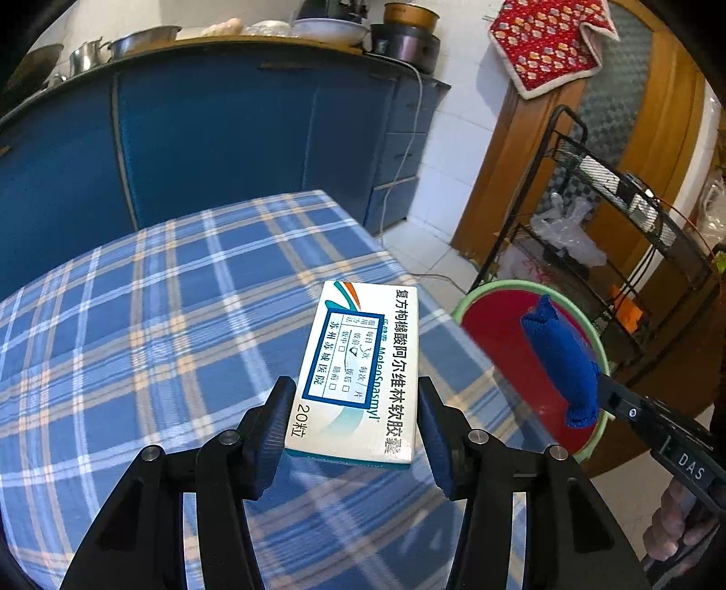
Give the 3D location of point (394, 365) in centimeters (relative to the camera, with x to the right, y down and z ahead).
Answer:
(1.6, 2.3, 11.4)

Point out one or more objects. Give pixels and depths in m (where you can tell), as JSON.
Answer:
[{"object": "wooden door", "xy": [508, 159], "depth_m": 0.913}, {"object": "black wire rack", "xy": [613, 204]}, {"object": "blue plaid cloth", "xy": [159, 318], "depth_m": 0.184}]

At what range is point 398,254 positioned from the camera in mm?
1241

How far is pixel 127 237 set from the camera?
0.241 m

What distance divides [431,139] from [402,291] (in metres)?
1.319

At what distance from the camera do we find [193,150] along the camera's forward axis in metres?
0.412

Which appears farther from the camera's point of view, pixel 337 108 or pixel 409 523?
pixel 337 108

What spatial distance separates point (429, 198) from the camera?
1.320 m

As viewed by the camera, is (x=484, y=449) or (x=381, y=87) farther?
(x=381, y=87)

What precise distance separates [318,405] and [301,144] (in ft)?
2.346

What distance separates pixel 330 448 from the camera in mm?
93

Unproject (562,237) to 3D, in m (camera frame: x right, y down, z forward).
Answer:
(0.413, -0.147, 0.437)

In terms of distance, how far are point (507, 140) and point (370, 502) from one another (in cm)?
125.0

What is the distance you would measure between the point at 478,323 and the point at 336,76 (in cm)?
69.3

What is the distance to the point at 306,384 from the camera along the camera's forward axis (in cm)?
10.9

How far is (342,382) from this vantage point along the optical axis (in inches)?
4.30

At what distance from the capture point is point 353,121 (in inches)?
28.00

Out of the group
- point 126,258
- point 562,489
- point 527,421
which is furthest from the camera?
point 126,258
